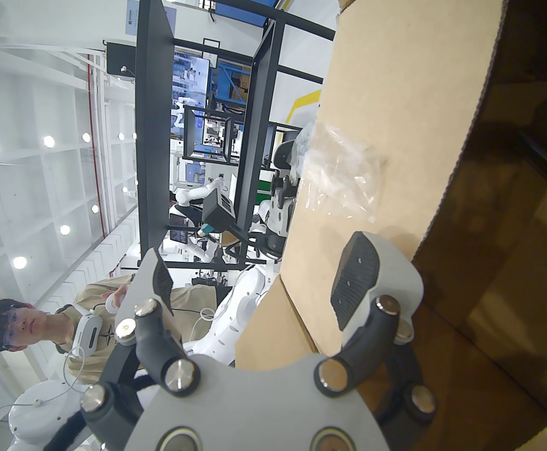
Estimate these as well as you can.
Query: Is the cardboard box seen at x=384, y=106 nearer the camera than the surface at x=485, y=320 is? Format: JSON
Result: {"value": true}
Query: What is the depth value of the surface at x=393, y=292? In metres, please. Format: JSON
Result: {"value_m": 0.075}
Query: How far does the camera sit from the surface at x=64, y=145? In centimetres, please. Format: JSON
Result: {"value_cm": 321.8}
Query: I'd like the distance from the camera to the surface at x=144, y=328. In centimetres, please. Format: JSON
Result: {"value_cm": 7.1}
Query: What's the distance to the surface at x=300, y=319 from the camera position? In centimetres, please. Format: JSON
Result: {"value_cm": 17.1}
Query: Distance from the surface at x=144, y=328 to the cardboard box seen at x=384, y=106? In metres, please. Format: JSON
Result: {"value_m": 0.143}
